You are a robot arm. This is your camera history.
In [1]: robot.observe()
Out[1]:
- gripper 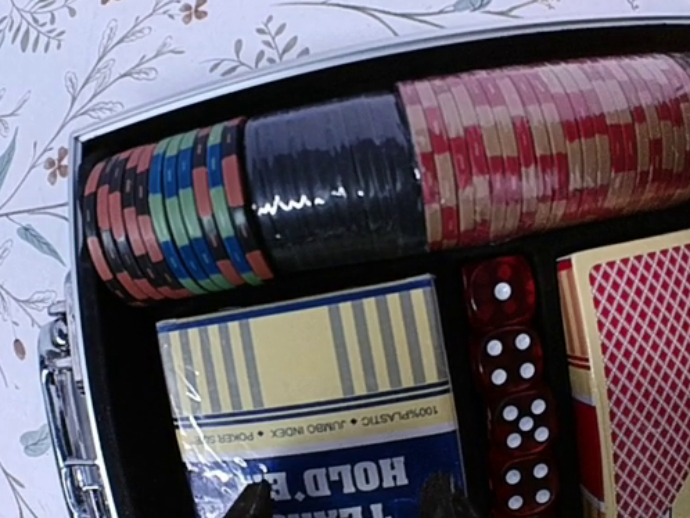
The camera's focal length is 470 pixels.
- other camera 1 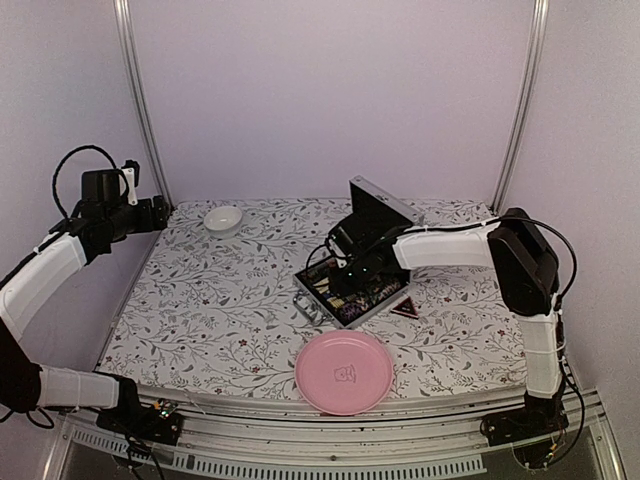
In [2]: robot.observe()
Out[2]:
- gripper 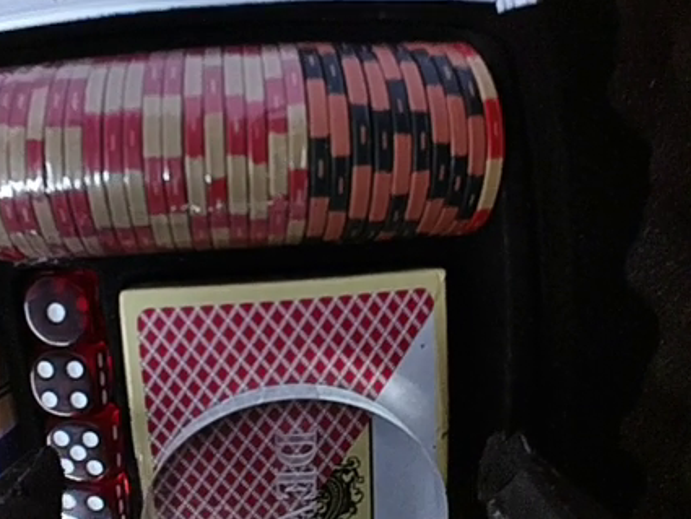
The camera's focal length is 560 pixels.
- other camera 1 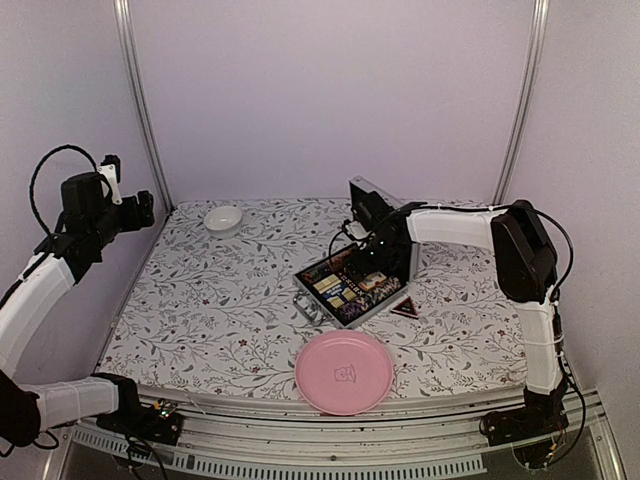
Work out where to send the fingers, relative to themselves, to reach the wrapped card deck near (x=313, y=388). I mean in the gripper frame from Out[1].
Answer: The wrapped card deck near (x=313, y=388) is 8 mm to the left, 20 mm up and 16 mm forward.
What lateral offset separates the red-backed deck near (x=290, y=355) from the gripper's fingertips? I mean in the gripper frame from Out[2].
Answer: Roughly 3 mm to the right for the red-backed deck near (x=290, y=355).
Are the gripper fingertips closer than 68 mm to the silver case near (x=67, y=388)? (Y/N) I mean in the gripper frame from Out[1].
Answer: N
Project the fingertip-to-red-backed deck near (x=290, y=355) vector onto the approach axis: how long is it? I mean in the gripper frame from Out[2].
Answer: About 18 mm along the axis.
